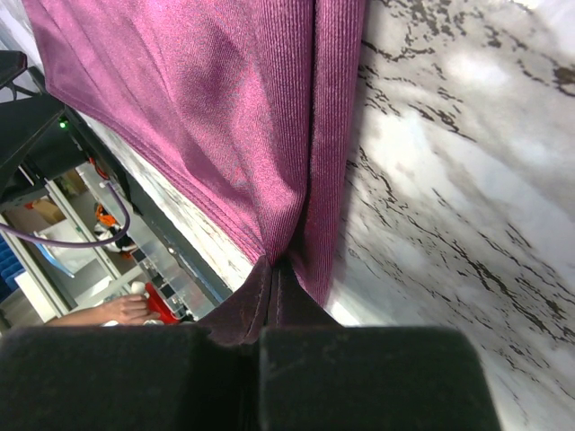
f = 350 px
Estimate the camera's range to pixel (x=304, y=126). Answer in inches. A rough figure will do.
Approximately 3 inches.
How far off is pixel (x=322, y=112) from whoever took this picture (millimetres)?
That's 81 millimetres.
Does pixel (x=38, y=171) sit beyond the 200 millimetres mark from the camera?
yes
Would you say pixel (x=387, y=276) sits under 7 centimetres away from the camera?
no
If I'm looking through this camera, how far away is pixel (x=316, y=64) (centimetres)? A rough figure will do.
I'd estimate 8 centimetres.
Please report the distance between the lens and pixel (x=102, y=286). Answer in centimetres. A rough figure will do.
Close to 216 centimetres.
